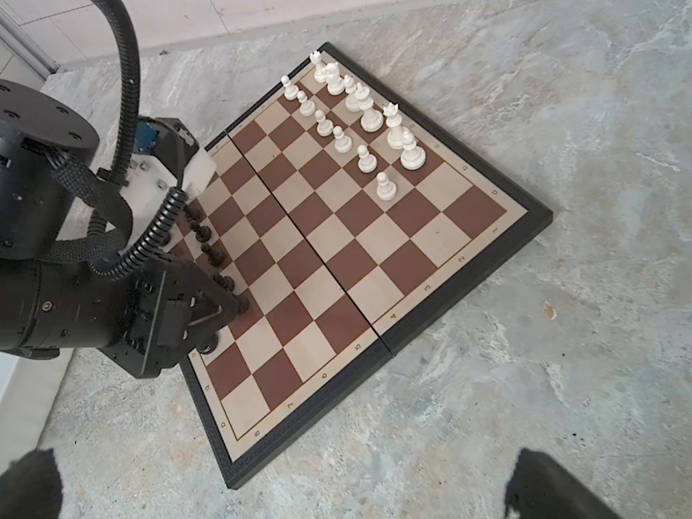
1. Say whether the board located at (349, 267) is less than 59 centimeters from the pincer tips. Reply YES or NO.
YES.
